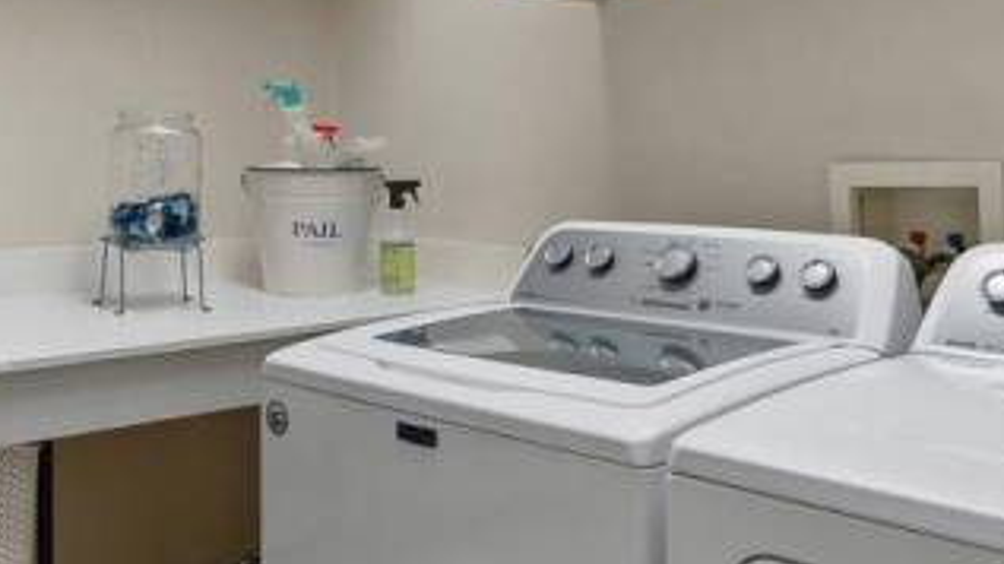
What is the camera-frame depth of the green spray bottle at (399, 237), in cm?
246.5
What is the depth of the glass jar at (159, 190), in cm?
262.5
